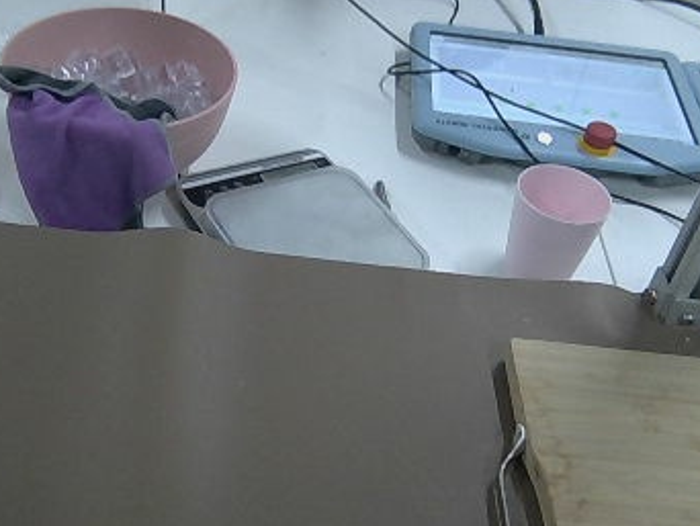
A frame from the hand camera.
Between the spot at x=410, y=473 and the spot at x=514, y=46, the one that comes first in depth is the spot at x=410, y=473.
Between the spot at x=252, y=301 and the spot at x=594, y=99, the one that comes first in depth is the spot at x=252, y=301.
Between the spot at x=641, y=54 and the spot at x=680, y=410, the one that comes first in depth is the spot at x=680, y=410.
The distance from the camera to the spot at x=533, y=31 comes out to 111.9 cm.
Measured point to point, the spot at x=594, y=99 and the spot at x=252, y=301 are 54.3 cm apart.
